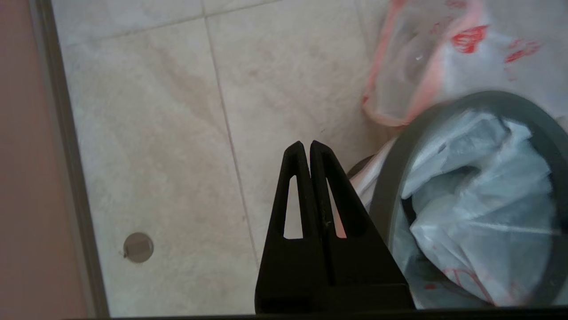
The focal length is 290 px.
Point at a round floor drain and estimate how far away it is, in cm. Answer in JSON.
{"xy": [139, 246], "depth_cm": 58.2}
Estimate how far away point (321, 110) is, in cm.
57.5
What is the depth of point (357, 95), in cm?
57.1
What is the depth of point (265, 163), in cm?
58.0
